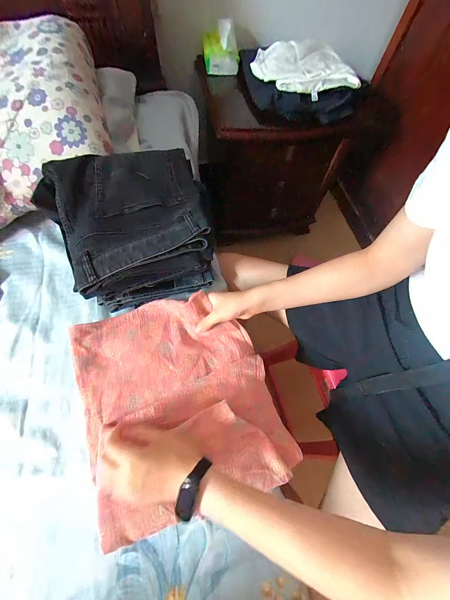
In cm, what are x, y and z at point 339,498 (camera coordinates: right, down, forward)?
(19.5, 33.9, 41.4)

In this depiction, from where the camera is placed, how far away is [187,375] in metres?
0.414

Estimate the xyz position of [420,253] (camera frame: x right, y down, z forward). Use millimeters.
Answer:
(249, -60, 310)

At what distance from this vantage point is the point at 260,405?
426 millimetres

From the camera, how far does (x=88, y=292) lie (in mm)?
399

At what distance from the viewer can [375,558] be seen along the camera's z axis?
0.217 meters

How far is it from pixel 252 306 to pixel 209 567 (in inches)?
14.34

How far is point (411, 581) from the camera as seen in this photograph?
19.9cm

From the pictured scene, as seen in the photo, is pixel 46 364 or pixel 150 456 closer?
pixel 150 456

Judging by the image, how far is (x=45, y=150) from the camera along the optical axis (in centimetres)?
44.9

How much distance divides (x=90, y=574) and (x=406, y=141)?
1.282 metres

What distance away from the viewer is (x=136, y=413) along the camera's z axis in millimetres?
373

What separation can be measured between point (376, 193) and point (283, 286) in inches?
31.95

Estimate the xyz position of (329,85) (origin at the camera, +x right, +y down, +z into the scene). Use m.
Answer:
(0.294, -0.601, 0.681)

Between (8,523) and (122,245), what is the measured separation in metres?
0.427

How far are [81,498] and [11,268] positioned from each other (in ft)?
1.458

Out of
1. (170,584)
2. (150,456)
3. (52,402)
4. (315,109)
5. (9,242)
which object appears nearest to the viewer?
(150,456)

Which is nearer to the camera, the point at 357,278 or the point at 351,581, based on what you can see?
the point at 351,581

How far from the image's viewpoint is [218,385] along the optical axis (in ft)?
1.345

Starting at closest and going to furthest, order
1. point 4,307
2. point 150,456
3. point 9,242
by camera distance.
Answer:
point 150,456 → point 4,307 → point 9,242

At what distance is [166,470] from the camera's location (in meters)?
0.279

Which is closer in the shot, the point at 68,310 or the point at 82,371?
the point at 82,371

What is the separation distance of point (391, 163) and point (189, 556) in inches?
45.87
